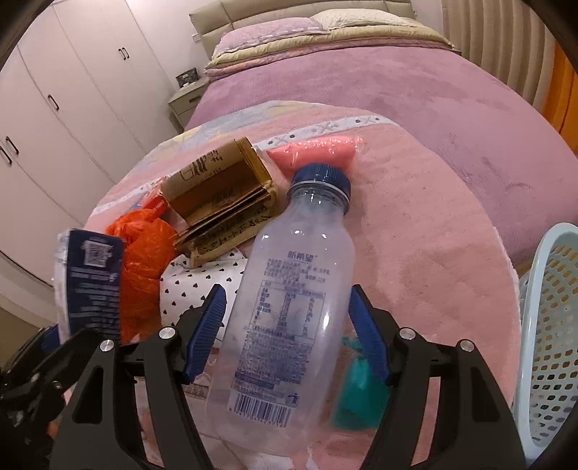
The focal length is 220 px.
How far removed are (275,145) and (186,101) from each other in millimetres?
1907

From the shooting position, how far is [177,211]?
0.536ft

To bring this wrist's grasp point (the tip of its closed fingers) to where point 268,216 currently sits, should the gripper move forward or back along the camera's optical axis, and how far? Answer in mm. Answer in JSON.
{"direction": "forward", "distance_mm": 28}

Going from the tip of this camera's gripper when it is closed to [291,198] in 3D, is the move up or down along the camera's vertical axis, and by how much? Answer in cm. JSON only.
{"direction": "up", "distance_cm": 5.8}

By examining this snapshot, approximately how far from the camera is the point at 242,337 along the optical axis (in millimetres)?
85

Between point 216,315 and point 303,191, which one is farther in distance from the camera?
point 303,191

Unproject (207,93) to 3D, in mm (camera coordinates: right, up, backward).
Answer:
(-435, 765, -969)

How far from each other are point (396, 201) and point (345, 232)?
0.064 meters

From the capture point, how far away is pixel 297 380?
0.076m

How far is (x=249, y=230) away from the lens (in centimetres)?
15.6

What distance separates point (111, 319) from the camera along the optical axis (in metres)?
0.090

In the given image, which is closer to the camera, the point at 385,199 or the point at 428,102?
the point at 385,199

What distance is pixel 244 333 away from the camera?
8.6cm

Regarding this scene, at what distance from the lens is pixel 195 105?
1.578 m

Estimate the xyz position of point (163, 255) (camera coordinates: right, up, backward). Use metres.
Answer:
(-0.094, -0.015, -0.147)

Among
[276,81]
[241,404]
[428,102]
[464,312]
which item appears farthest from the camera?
[276,81]

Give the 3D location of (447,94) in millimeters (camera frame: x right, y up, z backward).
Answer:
(561, 497, -512)

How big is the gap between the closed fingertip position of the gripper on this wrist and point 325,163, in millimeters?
84

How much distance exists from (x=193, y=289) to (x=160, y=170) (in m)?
0.204

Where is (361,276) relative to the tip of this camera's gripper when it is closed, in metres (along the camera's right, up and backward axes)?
(0.043, 0.011, -0.001)

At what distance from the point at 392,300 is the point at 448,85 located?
3.086 ft

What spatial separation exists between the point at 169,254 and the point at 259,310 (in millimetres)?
102

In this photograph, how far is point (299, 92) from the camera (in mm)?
674

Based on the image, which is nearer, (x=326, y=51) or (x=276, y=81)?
(x=276, y=81)

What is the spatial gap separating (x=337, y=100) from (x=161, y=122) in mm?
1624

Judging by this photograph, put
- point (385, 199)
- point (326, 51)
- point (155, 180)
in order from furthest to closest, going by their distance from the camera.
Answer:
point (326, 51), point (155, 180), point (385, 199)

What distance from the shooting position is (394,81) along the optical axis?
60.5cm
